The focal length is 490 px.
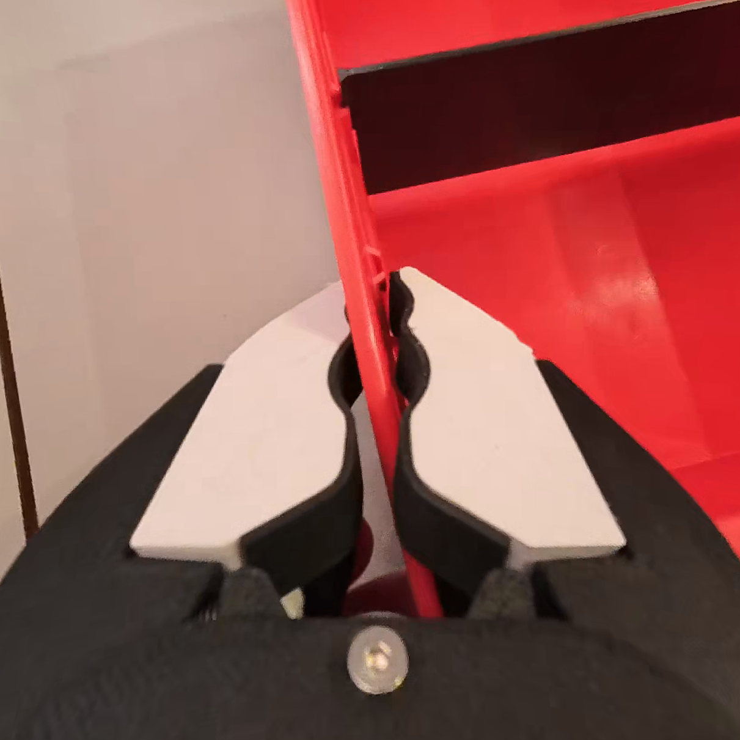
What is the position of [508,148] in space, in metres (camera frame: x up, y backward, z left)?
(0.083, -0.174, -0.052)

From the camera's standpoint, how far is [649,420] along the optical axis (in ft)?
0.62

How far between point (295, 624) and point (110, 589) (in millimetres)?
24

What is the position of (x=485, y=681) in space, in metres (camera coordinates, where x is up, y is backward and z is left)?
(-0.029, -0.051, -0.011)

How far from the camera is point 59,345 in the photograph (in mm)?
225

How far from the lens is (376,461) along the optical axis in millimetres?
202

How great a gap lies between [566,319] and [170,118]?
215 mm

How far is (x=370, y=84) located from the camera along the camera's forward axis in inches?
4.80

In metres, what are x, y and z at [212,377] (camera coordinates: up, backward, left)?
(-0.001, -0.092, 0.029)

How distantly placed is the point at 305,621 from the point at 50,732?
0.93 inches

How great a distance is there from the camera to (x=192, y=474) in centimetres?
7.5

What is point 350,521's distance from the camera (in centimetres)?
7.6

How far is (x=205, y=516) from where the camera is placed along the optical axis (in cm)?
7.0

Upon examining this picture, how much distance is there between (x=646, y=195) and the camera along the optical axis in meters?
0.20

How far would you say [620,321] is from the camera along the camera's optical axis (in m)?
0.19
